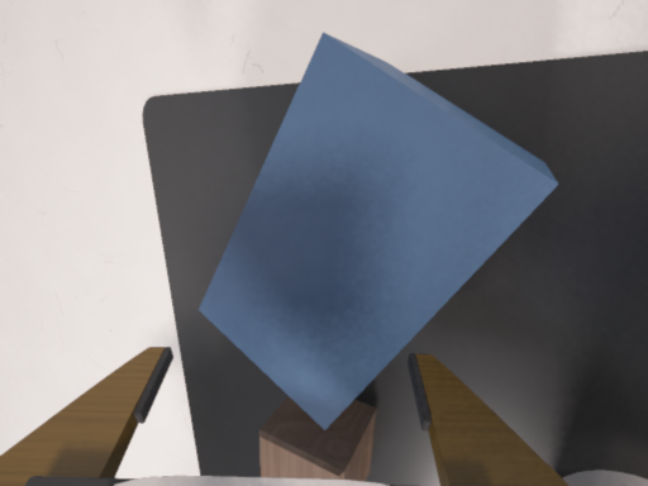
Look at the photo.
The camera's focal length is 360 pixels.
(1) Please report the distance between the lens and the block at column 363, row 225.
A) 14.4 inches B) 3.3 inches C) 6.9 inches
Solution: B) 3.3 inches
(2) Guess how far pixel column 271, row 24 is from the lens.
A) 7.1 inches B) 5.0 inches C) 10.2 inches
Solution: B) 5.0 inches
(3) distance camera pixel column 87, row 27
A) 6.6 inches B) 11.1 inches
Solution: A) 6.6 inches
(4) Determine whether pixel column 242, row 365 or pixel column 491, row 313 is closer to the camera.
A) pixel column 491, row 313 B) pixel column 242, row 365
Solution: A) pixel column 491, row 313
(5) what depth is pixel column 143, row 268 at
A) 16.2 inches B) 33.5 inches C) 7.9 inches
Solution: C) 7.9 inches
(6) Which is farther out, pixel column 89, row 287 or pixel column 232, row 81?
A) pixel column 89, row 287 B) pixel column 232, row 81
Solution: A) pixel column 89, row 287
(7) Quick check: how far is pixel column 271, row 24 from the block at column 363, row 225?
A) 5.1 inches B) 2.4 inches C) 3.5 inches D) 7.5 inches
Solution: C) 3.5 inches
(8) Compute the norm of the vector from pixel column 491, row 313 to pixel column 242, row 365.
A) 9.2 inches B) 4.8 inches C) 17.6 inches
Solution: B) 4.8 inches
